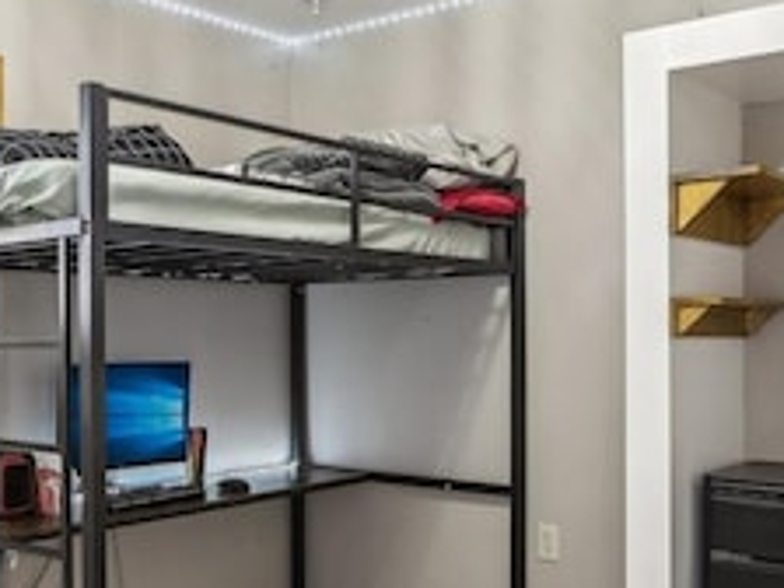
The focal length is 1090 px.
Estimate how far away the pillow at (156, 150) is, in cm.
264.6
